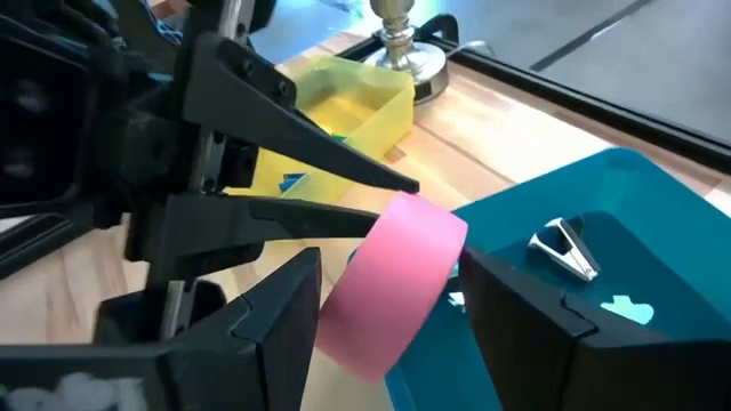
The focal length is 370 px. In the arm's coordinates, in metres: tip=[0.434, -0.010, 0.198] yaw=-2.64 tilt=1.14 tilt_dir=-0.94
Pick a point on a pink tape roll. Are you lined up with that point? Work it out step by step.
Pink tape roll: at (394, 279)
Spot straight below the gripper: (399, 266)
Offset right in the image ≈ -0.002 m
Offset up in the image ≈ -0.007 m
Image right, in the arm's axes = (cos(yaw), sin(yaw)) = (cos(-2.64), sin(-2.64)) = (-0.877, -0.481)
Image up, in the arm's axes = (-sin(yaw), cos(yaw)) = (0.481, -0.877)
Move = offset right × image right + offset up × image up = -0.002 × (-0.877, -0.481) + (-0.007) × (0.481, -0.877) = (-0.002, 0.007) m
Goal = tip + move = (0.434, -0.010) + (-0.002, 0.007) = (0.432, -0.003) m
Distance to move = √((-0.002)² + 0.007²) = 0.007 m
Lined up (within 0.02 m)? 0.007 < 0.02, so yes
